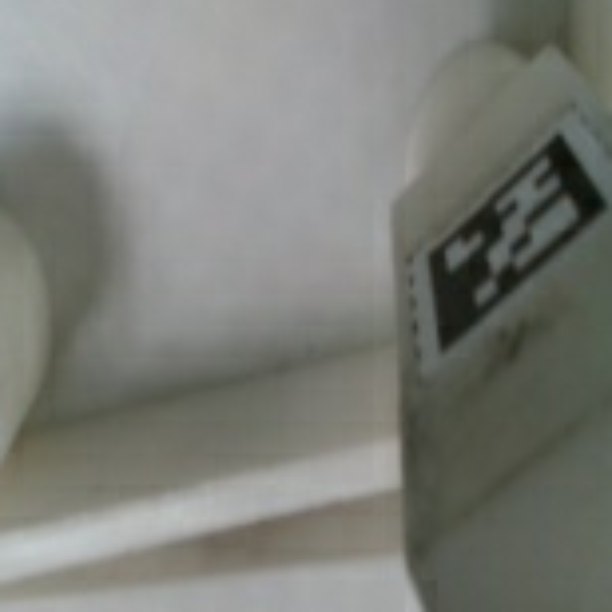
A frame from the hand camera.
| range to the spot at 33,339 | 14.3cm |
| depth of the spot at 240,49 | 13.6cm |
| the spot at 21,311 depth (from camera) | 14.0cm |
| lens-to-spot at 73,97 distance | 14.0cm |
| depth at the spot at 371,37 | 13.5cm |
| distance camera to the spot at 57,494 | 14.1cm |
